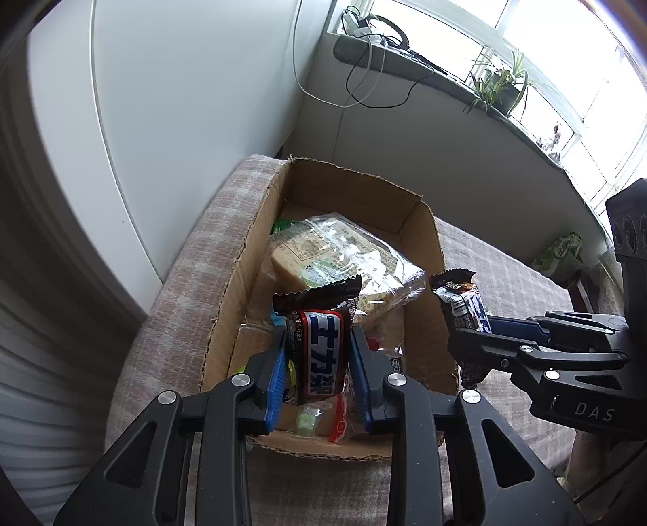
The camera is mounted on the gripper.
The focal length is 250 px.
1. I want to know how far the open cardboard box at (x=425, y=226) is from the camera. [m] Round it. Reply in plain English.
The depth is 0.26 m.
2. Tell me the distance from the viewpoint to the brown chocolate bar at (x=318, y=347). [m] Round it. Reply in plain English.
Estimated at 0.10 m.
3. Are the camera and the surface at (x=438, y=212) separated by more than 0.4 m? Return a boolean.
True
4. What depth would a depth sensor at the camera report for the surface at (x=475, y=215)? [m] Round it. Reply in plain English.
Its depth is about 0.74 m.
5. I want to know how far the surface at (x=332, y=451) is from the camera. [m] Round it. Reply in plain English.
0.12 m from the camera.
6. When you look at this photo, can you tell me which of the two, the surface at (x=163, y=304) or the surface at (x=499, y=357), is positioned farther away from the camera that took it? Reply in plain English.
It would be the surface at (x=163, y=304).
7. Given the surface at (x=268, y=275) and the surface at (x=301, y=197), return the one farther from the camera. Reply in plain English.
The surface at (x=301, y=197).
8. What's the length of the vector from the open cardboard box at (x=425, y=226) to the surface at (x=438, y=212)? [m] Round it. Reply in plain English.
approx 0.61 m
